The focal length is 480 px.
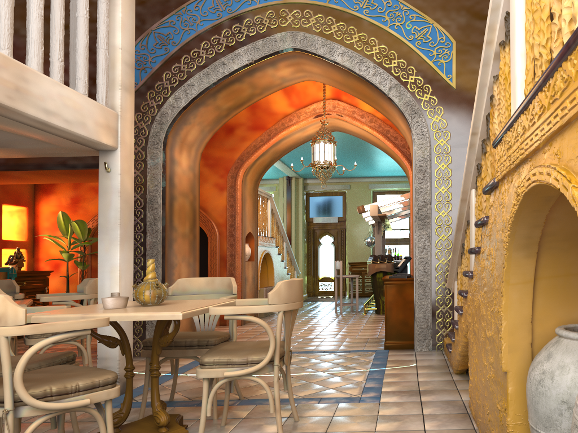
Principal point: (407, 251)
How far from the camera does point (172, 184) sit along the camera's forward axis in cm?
715

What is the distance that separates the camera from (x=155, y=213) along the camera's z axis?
685 cm

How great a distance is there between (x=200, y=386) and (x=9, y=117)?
9.80ft

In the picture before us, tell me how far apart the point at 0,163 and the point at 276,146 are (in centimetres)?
477

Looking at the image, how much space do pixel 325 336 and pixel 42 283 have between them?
6038mm

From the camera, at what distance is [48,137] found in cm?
431

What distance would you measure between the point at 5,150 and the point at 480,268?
4.79m

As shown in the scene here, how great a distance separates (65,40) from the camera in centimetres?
699

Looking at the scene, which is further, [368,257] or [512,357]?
[368,257]

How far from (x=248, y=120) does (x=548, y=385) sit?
9563 mm

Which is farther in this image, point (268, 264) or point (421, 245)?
point (268, 264)

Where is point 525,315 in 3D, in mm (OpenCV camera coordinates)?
(651, 346, 2579)

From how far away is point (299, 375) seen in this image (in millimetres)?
5520

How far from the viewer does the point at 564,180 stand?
61.6 inches

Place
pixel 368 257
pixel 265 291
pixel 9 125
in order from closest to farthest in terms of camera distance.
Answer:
pixel 9 125 < pixel 265 291 < pixel 368 257

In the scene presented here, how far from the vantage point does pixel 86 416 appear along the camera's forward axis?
4.15 meters

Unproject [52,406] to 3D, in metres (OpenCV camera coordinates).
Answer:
(-1.82, 0.81, 2.49)

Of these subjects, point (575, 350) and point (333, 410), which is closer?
point (575, 350)

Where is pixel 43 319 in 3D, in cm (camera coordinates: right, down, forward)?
(-222, 42, 297)

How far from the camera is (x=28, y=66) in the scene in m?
3.69

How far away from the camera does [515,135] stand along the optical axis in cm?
227

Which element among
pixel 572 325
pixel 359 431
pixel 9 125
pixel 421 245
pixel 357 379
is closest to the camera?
pixel 572 325

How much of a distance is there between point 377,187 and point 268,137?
26.1ft
